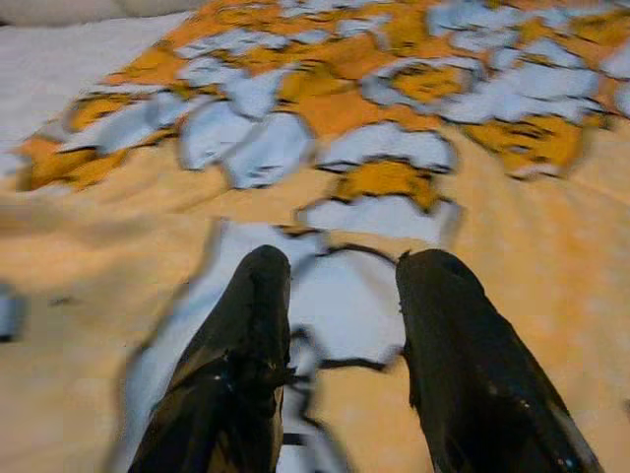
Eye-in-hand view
i need the depth for point x=590, y=401
Measure in cm.
20.6
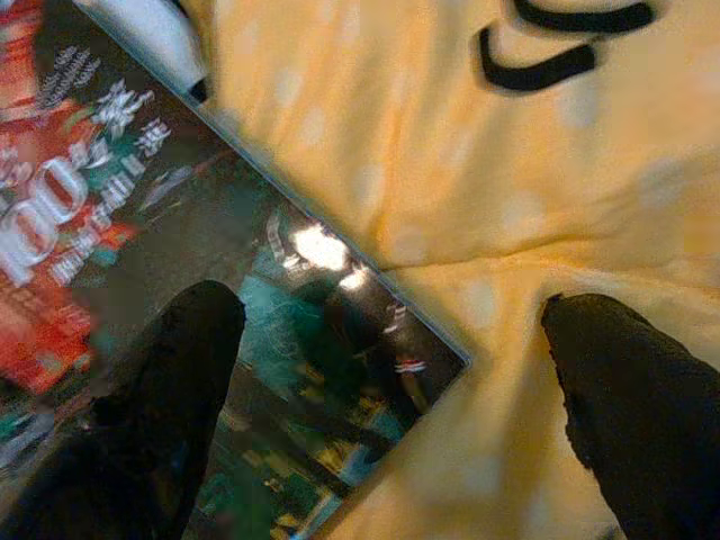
i need the depth for point x=37, y=390
Measure in cm.
15.2
